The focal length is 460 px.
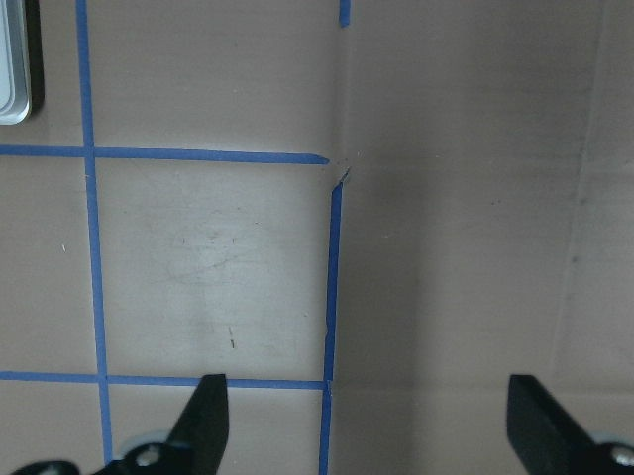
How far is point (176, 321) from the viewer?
0.474 meters

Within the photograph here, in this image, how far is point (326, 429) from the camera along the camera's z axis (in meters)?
0.503

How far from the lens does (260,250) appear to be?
18.07 inches

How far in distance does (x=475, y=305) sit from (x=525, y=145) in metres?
0.166

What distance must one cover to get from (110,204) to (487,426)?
462 millimetres

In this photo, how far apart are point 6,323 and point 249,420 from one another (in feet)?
0.882

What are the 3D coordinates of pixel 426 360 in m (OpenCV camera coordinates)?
(0.107, 0.132, 0.489)

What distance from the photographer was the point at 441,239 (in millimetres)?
460

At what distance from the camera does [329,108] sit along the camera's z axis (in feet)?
1.412

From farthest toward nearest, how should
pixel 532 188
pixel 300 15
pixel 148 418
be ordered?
pixel 148 418, pixel 532 188, pixel 300 15

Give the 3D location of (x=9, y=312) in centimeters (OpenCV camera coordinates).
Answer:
(-32.1, 7.7, 46.9)

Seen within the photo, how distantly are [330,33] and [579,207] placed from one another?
296mm

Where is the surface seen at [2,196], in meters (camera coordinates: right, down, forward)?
(-0.309, -0.038, 0.442)

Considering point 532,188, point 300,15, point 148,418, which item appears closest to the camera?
point 300,15

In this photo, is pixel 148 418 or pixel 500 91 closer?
pixel 500 91

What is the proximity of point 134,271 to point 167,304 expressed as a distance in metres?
0.046

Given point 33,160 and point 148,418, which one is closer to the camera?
point 33,160

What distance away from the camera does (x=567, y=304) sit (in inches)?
19.19

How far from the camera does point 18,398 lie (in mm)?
491

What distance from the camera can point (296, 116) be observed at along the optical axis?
1.415ft

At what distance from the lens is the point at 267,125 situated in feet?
1.419

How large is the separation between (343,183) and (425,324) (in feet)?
0.556
